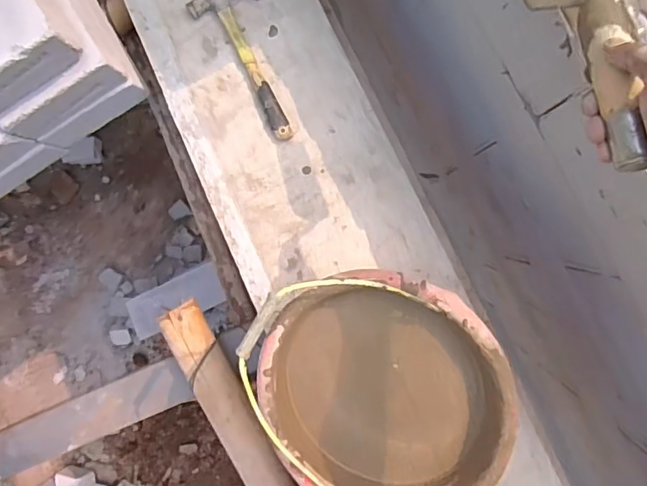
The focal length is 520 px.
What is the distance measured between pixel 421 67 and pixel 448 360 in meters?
0.75

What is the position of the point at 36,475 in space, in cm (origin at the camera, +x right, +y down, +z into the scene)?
(-131.4, 105.3, 237.2)

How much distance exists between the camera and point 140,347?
2405mm

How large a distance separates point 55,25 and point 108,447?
7.126 ft

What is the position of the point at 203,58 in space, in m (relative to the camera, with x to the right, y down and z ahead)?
(-0.198, -0.304, 0.823)

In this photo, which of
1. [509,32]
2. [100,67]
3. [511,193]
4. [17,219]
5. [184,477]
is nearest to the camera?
[509,32]

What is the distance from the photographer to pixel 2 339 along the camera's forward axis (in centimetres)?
249.2

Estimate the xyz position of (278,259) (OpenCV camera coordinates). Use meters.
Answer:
(-0.072, 0.024, 0.811)

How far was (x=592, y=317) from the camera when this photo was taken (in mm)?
874

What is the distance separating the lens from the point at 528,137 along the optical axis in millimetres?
741

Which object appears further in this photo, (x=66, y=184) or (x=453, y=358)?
(x=66, y=184)

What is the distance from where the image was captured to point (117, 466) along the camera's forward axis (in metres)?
2.33

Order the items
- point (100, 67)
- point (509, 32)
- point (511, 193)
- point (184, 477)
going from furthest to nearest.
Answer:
point (184, 477)
point (511, 193)
point (100, 67)
point (509, 32)

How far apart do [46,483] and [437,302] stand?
2.44 metres

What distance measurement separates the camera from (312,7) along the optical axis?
78.5 centimetres

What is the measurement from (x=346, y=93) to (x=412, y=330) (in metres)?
0.37

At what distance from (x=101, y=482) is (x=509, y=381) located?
225.2 centimetres

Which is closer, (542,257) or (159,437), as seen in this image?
(542,257)

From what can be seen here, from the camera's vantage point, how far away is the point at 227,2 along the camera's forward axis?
79.2 cm

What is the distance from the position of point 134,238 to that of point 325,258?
1941 mm

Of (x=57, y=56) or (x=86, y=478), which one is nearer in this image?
(x=57, y=56)

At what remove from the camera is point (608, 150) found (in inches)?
15.39

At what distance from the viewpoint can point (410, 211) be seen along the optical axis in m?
0.80
